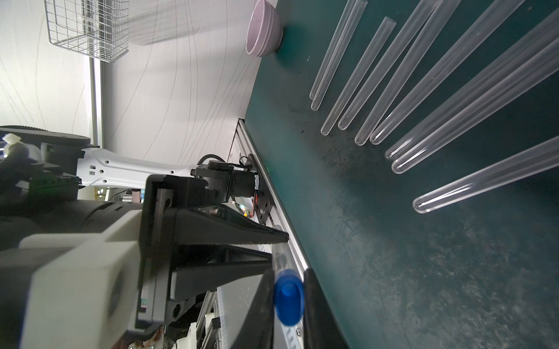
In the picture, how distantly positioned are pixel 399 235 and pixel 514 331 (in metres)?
0.087

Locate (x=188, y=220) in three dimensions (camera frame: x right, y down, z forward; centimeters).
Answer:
(-6.3, 3.1, 12.7)

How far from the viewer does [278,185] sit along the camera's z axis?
1.375ft

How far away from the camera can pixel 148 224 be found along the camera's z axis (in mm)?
126

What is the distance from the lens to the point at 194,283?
12.7 centimetres

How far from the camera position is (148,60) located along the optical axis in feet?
1.769

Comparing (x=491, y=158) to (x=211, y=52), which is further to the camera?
(x=211, y=52)

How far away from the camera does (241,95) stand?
0.661m

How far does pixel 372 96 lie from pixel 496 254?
0.592 feet

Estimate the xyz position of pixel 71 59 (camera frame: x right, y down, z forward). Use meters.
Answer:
(-0.521, -0.251, 0.477)

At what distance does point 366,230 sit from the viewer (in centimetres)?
23.0

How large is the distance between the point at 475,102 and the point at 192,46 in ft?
2.101

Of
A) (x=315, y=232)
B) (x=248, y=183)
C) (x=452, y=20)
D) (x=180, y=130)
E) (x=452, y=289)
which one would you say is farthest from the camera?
(x=180, y=130)

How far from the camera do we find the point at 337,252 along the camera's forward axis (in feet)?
0.863

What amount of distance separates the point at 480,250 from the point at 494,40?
0.154 metres

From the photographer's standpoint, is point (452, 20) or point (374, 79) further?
point (374, 79)

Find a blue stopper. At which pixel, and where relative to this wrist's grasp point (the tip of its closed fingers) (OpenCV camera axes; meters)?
(289, 297), offset (0.001, -0.002, -0.014)

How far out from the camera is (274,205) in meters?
0.411
